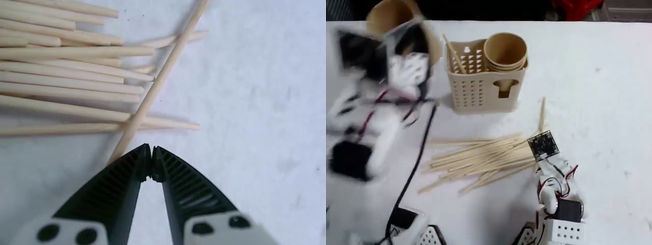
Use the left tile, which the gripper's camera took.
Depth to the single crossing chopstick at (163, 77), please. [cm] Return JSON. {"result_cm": 15.2}
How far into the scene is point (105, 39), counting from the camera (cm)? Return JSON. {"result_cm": 14.2}
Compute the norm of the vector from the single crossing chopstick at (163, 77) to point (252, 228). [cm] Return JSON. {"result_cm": 10.4}
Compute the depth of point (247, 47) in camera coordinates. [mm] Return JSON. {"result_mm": 180}
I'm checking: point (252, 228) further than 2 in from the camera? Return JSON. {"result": true}
